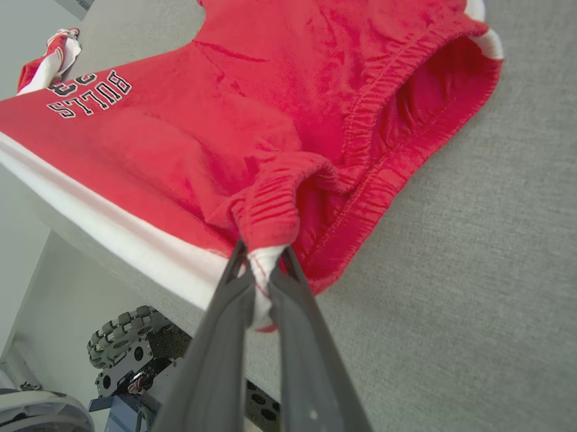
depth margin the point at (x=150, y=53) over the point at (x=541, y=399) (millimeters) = 198
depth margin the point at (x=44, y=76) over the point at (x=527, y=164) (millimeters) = 280
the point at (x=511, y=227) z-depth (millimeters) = 161
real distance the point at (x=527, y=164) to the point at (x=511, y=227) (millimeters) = 34
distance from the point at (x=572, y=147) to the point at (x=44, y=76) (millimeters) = 654
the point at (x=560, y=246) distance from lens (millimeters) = 152
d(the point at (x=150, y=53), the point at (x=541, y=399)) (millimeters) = 453
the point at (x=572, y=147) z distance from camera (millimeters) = 157
